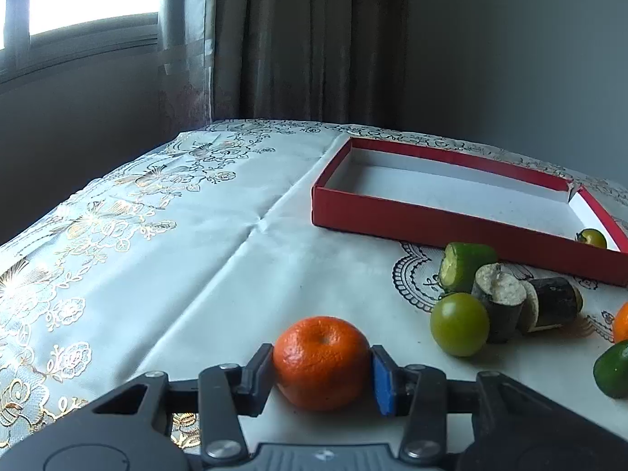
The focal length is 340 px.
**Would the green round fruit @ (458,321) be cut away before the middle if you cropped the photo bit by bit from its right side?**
yes

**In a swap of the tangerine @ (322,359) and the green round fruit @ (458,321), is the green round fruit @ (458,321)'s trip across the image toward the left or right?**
left

